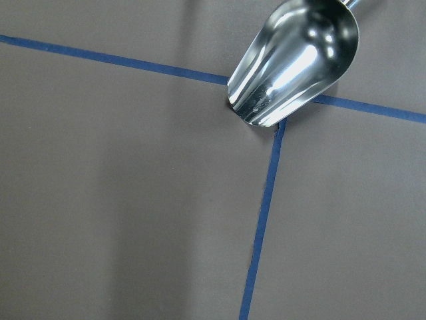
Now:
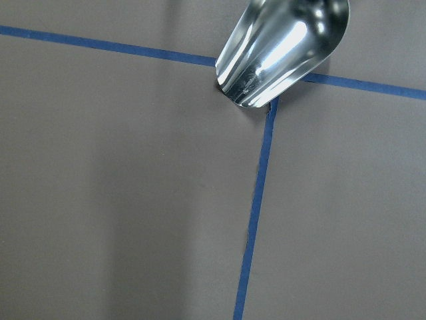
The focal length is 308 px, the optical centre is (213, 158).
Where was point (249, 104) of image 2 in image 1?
[259, 123]
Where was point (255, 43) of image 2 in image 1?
[267, 64]
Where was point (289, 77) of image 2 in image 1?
[299, 98]
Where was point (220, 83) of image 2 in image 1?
[231, 101]
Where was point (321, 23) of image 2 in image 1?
[331, 47]
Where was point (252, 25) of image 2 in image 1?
[265, 46]
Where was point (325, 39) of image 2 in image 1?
[335, 63]
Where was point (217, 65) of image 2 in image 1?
[229, 84]
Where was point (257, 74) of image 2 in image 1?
[268, 94]
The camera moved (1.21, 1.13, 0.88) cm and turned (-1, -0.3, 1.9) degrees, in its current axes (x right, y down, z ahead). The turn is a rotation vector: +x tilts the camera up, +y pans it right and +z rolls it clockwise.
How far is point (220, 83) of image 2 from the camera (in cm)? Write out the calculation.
In image 1: (231, 101)
Lens distortion: small
Without the rotation = (231, 101) rotated by (1, 0.3, -1.9) degrees = (231, 95)
Parallax in y = 95 − 83 = 12 px
Pixels from centre = 95 − 158 = -63 px
Depth = (focal length × move down − pixels from centre × move ahead) / parallax = (308 × 1.13 − (-63) × 0.88) / 12 = (348.04 − (-55.44)) / 12 = 403.48 / 12 = 33.6 cm
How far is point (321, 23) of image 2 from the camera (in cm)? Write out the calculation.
In image 1: (331, 47)
Lens distortion: small
Without the rotation = (331, 47) rotated by (1, 0.3, -1.9) degrees = (330, 37)
Parallax in y = 37 − 23 = 14 px
Pixels from centre = 37 − 158 = -121 px
Depth = (focal length × move down − pixels from centre × move ahead) / parallax = (308 × 1.13 − (-121) × 0.88) / 14 = (348.04 − (-106.48)) / 14 = 454.52 / 14 = 32.5 cm
